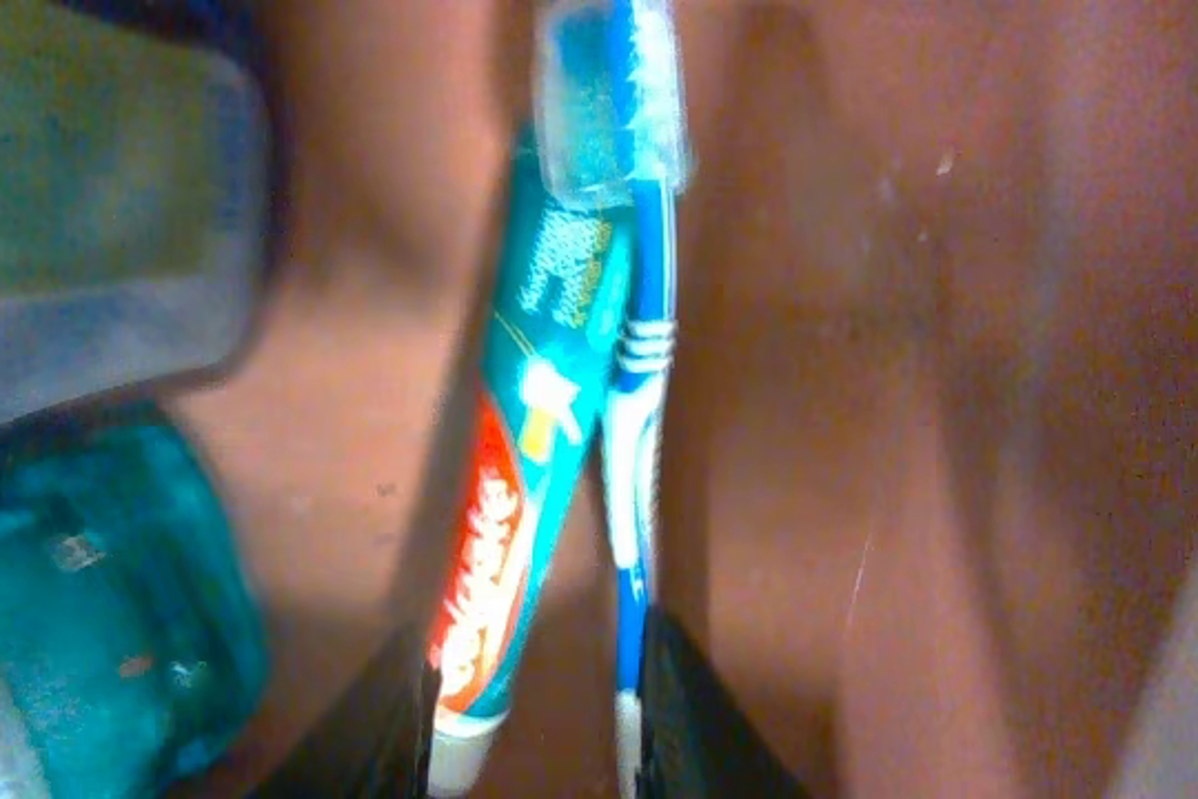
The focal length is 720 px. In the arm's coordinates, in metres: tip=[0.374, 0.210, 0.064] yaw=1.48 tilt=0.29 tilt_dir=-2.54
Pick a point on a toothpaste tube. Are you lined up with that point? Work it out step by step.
Toothpaste tube: at (566, 251)
Going straight down, the gripper lands at: (551, 522)
Error right in the picture ≈ 0.002 m
Error up in the picture ≈ 0.052 m
Picture right, in the arm's axes = (cos(yaw), sin(yaw)) = (cos(1.48), sin(1.48)) = (0.091, 0.996)
Picture up, in the arm's axes = (-sin(yaw), cos(yaw)) = (-0.996, 0.091)
Move = error right × picture right + error up × picture up = 0.002 × (0.091, 0.996) + 0.052 × (-0.996, 0.091) = (-0.052, 0.007) m
New position = tip + move = (0.374, 0.210) + (-0.052, 0.007) = (0.322, 0.217) m
Distance to move = √((-0.052)² + 0.007²) = 0.052 m
Lined up (within 0.02 m)? 0.052 ≥ 0.02, so no
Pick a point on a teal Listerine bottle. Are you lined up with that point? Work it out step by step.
Teal Listerine bottle: at (34, 664)
Going straight down, the gripper lands at: (551, 522)
Error right in the picture ≈ -0.081 m
Error up in the picture ≈ -0.015 m
Picture right, in the arm's axes = (cos(yaw), sin(yaw)) = (cos(1.48), sin(1.48)) = (0.091, 0.996)
Picture up, in the arm's axes = (-sin(yaw), cos(yaw)) = (-0.996, 0.091)
Move = error right × picture right + error up × picture up = -0.081 × (0.091, 0.996) + (-0.015) × (-0.996, 0.091) = (0.008, -0.082) m
New position = tip + move = (0.374, 0.210) + (0.008, -0.082) = (0.382, 0.128) m
Distance to move = √(0.008² + (-0.082)²) = 0.082 m
Lined up (within 0.02 m)? 0.082 ≥ 0.02, so no
